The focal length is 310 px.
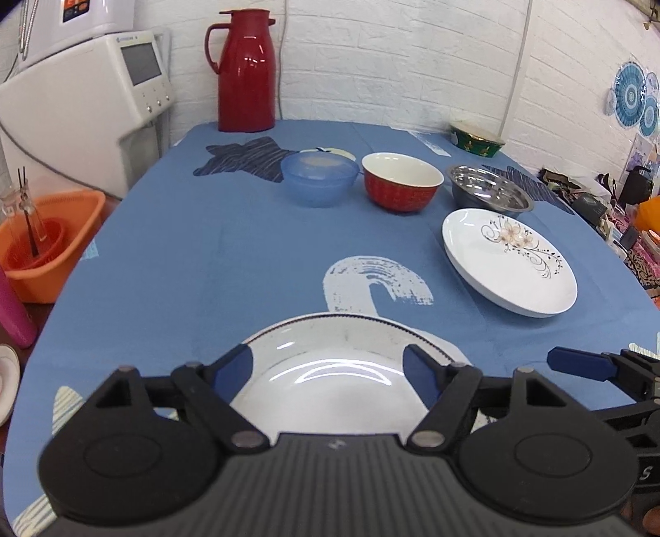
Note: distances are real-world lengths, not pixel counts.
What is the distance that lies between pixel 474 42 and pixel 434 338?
83.2 centimetres

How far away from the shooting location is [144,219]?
12.84 inches

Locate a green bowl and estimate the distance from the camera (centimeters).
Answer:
(477, 139), 66.1 centimeters

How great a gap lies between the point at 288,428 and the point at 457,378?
0.120m

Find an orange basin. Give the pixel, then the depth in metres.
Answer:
(77,249), 0.387 metres

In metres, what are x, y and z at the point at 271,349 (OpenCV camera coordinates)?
(-0.044, 0.047, 0.187)

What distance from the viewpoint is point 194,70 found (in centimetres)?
57.8

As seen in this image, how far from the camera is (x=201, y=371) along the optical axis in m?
0.097

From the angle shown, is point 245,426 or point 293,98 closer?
point 245,426

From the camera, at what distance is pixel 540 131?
80.3 cm

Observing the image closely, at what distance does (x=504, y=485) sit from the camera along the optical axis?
0.042m

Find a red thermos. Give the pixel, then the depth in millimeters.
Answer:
(246, 70), 531 millimeters

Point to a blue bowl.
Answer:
(320, 178)

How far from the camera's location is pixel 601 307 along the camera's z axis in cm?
30.5

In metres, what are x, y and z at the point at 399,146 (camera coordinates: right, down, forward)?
(0.129, -0.283, 0.630)

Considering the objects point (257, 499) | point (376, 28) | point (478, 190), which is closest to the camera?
point (257, 499)

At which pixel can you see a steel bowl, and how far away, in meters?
(489, 188), 0.445 meters

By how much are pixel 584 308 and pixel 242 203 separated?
1.514 ft

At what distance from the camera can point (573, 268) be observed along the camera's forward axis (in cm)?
36.3

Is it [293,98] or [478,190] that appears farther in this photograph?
[293,98]

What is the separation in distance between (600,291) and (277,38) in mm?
833

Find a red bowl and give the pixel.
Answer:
(402, 182)

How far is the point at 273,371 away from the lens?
0.187 meters
